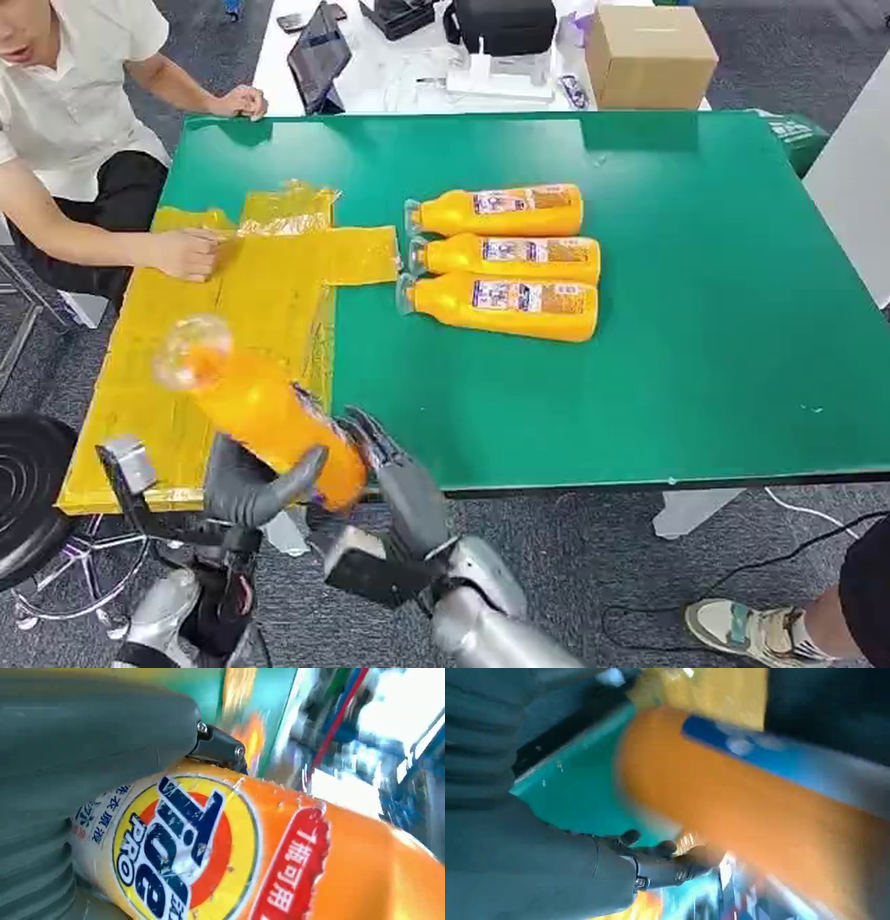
### The point at column 230, row 725 — depth? In inches, please.
Around 21.5 in.

